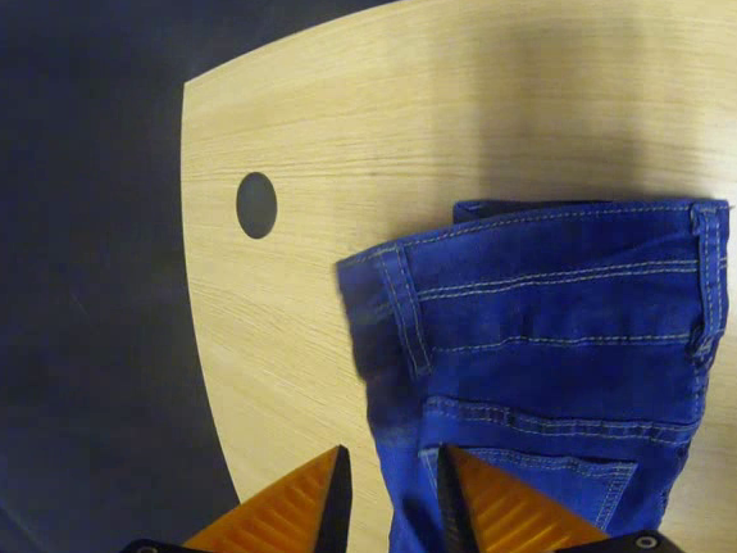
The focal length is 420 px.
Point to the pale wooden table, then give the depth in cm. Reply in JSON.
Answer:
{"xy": [582, 94], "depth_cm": 14.9}

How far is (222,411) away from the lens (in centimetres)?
41.9

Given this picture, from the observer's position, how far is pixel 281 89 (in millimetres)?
264

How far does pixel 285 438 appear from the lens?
354 mm

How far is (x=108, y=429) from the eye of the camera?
31.5cm

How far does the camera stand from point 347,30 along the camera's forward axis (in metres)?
0.220

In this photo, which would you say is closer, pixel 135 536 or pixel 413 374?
pixel 413 374

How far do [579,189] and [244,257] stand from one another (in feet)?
0.842

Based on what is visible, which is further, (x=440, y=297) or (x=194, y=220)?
(x=194, y=220)

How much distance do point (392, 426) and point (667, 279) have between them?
0.596 feet

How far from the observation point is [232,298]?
1.148ft

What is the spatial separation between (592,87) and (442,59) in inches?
3.21

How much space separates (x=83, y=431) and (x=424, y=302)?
13.56 inches

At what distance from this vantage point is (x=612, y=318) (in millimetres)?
148

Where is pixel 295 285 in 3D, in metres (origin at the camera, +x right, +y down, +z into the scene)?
(-0.053, 0.007, 0.293)

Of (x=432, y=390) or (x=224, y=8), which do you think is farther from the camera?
(x=224, y=8)

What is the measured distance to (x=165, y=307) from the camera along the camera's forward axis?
14.67 inches

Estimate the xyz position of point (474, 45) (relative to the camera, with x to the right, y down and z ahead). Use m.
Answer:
(0.053, -0.135, 0.174)
